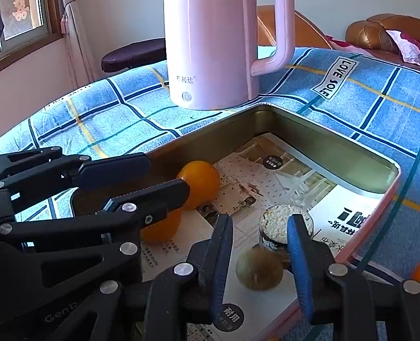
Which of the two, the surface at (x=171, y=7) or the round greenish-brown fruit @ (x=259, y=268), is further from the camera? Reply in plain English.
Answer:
Between the surface at (x=171, y=7) and the round greenish-brown fruit @ (x=259, y=268), the one lying at greater depth is the surface at (x=171, y=7).
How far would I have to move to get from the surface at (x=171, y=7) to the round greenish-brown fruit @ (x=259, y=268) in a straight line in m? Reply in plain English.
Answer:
The actual distance between the surface at (x=171, y=7) and the round greenish-brown fruit @ (x=259, y=268) is close to 0.321m.
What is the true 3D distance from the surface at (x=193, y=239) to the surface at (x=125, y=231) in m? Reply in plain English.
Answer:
A string stretched from the surface at (x=193, y=239) to the surface at (x=125, y=231) would measure 0.082m.
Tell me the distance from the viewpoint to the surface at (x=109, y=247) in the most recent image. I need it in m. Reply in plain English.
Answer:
Relative to the camera, the surface at (x=109, y=247) in the most recent image sits at a depth of 0.089m.
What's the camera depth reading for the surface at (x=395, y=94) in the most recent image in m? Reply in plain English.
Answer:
Along the camera's viewing axis, the surface at (x=395, y=94) in the most recent image is 0.259m out.
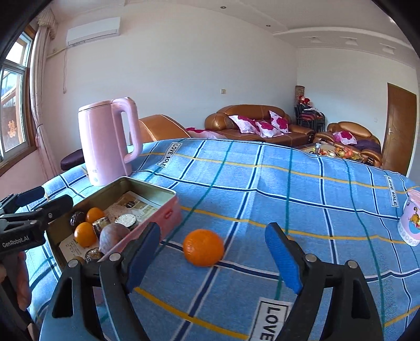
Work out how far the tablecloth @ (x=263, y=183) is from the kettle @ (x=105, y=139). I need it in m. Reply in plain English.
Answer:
Taking depth into account, the tablecloth @ (x=263, y=183) and the kettle @ (x=105, y=139) are 0.380m apart.
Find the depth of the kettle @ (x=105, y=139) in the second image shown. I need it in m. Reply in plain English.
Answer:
Seen from the camera, the kettle @ (x=105, y=139) in the second image shown lies at a depth of 0.324m.
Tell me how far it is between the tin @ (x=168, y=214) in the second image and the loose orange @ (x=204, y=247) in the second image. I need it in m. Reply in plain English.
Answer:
Measured point to point, the tin @ (x=168, y=214) in the second image and the loose orange @ (x=204, y=247) in the second image are 0.077m apart.
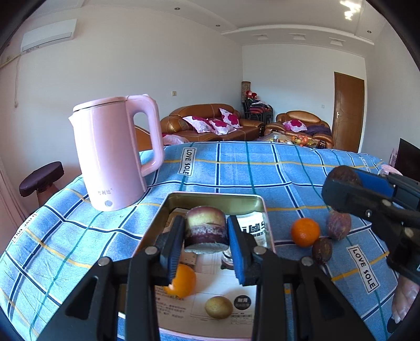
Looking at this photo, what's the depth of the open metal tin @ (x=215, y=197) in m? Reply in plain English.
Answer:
The distance between the lens and the open metal tin @ (x=215, y=197) is 0.251m.
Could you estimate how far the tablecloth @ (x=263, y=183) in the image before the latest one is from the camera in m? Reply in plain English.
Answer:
Relative to the camera, the tablecloth @ (x=263, y=183) in the image before the latest one sits at a depth of 0.311m.
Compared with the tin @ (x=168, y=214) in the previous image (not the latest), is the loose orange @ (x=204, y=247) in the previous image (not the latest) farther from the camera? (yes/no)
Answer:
No
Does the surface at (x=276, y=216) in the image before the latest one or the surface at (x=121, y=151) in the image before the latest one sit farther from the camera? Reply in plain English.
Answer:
Looking at the surface at (x=276, y=216) in the image before the latest one and the surface at (x=121, y=151) in the image before the latest one, the one further back is the surface at (x=121, y=151) in the image before the latest one.
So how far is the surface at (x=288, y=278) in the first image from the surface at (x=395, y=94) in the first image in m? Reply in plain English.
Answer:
The vector from the surface at (x=288, y=278) in the first image to the surface at (x=395, y=94) in the first image has a length of 0.288m.
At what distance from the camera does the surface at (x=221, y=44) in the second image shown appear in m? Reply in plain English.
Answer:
The surface at (x=221, y=44) in the second image shown is at a depth of 2.084m.
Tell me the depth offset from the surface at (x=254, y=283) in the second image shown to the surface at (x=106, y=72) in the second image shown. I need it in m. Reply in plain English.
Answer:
The range offset of the surface at (x=106, y=72) in the second image shown beyond the surface at (x=254, y=283) in the second image shown is 1.298m.
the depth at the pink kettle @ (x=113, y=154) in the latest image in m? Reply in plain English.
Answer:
Seen from the camera, the pink kettle @ (x=113, y=154) in the latest image lies at a depth of 0.256m.
